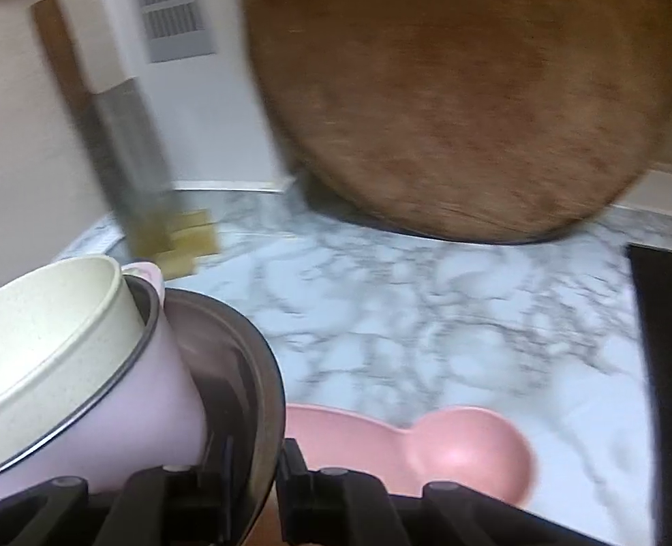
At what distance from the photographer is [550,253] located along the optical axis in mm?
476

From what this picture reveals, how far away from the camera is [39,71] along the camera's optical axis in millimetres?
371

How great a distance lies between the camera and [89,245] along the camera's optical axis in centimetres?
45.6

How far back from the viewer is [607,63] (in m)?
0.350

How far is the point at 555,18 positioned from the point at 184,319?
0.362 metres

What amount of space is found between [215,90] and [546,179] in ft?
1.068

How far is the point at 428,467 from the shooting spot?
25.6cm

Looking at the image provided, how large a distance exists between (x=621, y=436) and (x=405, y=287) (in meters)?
0.228

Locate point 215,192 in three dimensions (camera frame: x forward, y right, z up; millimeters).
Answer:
(536, -129, 89)

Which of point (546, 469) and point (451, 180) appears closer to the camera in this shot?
point (546, 469)

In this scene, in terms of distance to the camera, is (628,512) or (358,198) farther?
(358,198)

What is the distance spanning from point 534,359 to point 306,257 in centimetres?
24.4

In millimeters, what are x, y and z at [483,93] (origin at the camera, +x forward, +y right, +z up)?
(401, 128, 152)

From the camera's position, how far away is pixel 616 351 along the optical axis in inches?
14.32

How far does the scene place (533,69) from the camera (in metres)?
0.376

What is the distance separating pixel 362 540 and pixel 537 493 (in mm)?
258

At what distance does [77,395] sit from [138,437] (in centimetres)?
2.1

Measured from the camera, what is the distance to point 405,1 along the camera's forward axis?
1.203ft

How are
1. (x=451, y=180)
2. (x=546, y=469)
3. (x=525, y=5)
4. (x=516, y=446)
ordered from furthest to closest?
(x=451, y=180) > (x=525, y=5) > (x=546, y=469) > (x=516, y=446)

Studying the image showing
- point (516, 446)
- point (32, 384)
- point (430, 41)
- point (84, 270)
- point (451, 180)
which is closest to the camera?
point (32, 384)

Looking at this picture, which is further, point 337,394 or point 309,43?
point 309,43

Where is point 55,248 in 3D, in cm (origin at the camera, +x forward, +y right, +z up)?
(41.8, -25.6, 2.8)

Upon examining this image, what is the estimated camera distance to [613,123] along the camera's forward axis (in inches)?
15.01
